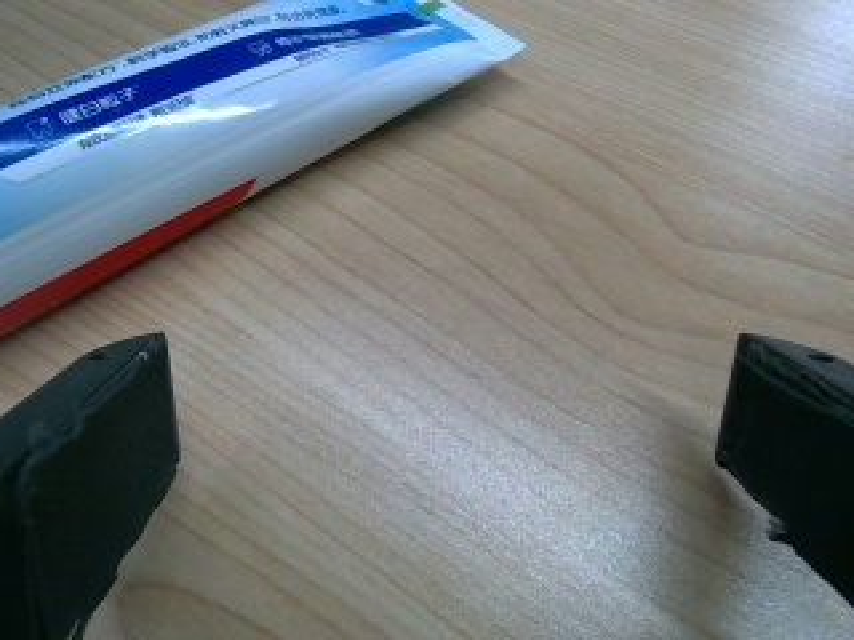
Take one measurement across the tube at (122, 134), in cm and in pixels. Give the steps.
Real size ~ 3.7 cm
Edges: (88, 71), (178, 238)
Apparent size = sqrt((178 - 88)**2 + (238 - 71)**2) = 190 px
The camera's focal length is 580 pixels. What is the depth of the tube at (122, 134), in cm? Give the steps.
Depth = focal length * real size / apparent size = 580 * 3.7 / 190 = 11.3 cm
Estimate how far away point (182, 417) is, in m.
0.112
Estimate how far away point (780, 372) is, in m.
0.072
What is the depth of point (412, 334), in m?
0.118
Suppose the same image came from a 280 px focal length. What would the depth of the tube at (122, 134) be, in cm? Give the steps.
Depth = focal length * real size / apparent size = 280 * 3.7 / 190 = 5.5 cm
